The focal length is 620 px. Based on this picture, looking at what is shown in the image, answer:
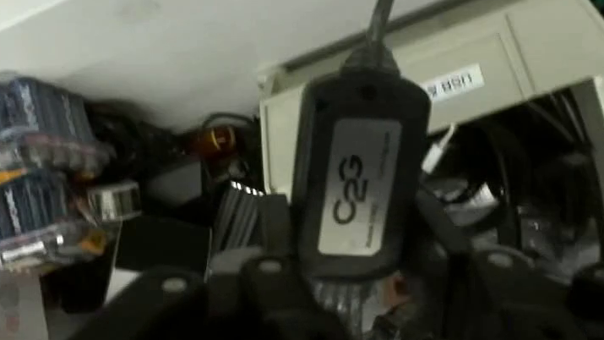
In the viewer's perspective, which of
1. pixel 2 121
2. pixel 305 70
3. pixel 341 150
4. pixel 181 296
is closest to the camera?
pixel 181 296

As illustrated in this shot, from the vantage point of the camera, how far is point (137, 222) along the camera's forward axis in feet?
1.39

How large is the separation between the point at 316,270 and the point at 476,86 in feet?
0.76

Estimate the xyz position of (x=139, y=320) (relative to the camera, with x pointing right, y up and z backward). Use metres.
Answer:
(-0.029, -0.027, -0.106)

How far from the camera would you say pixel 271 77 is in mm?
418

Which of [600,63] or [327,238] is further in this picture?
[600,63]

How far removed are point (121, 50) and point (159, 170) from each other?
0.481 feet

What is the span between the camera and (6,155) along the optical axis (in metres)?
0.30

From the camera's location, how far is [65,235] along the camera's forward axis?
0.33 m

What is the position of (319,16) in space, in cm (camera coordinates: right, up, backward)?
(0.9, 8.7, -36.1)

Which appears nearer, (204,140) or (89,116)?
(89,116)

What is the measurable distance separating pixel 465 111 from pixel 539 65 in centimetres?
4.5

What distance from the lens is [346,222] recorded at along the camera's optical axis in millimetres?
159

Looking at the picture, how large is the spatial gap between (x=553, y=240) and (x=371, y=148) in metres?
0.31

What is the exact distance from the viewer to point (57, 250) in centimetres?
33.0

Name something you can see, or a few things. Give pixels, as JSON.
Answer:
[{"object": "cable", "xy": [362, 164]}]

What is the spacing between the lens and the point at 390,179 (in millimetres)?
158

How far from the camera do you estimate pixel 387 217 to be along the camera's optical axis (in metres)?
0.16
